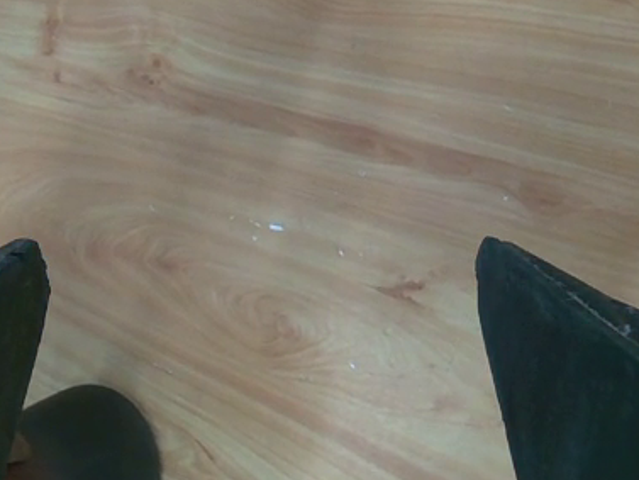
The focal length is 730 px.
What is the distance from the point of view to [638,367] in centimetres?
9.0

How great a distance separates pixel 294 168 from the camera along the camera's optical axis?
374 mm

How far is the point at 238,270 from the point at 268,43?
0.402ft

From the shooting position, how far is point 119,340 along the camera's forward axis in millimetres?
415

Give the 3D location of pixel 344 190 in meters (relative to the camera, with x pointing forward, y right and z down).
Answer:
(0.363, 0.012, -0.025)

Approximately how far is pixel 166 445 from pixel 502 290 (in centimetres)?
30.4

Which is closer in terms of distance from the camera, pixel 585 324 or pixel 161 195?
pixel 585 324

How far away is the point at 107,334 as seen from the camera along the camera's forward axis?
41.9 cm

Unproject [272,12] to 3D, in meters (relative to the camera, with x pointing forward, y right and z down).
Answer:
(0.384, -0.026, -0.123)

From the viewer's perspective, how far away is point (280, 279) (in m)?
0.375

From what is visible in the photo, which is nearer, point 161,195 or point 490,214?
point 490,214

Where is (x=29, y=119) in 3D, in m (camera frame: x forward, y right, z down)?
(0.452, -0.188, -0.078)

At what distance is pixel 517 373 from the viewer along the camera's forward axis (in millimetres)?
130

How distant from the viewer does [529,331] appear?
125 mm

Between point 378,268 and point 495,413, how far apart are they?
8.1 cm

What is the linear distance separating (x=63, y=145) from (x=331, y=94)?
0.181 meters

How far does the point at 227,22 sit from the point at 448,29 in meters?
0.125

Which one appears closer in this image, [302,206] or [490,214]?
[490,214]

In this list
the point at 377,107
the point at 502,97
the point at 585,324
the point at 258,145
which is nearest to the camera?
the point at 585,324

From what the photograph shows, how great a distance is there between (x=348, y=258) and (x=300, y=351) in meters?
0.053

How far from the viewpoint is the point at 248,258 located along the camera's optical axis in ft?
1.258

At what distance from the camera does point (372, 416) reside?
0.353 m

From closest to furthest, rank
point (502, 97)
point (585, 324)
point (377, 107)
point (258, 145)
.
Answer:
point (585, 324) < point (502, 97) < point (377, 107) < point (258, 145)
